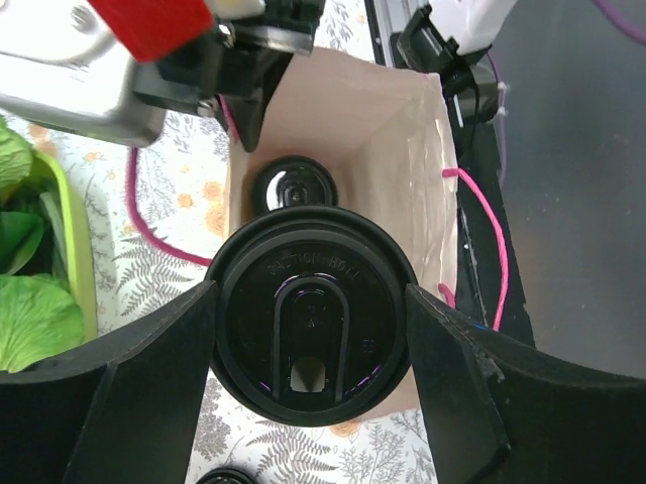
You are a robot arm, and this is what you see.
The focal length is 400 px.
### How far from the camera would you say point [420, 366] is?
Approx. 5.0 inches

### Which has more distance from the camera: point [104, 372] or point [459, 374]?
Point [459, 374]

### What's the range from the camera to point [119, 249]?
Approx. 20.1 inches

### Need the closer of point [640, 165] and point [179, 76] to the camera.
Point [179, 76]

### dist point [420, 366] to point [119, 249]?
Approx. 18.9 inches

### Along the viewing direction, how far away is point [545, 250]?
Approx. 19.8 inches

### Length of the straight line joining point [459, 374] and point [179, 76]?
Approx. 3.9 inches

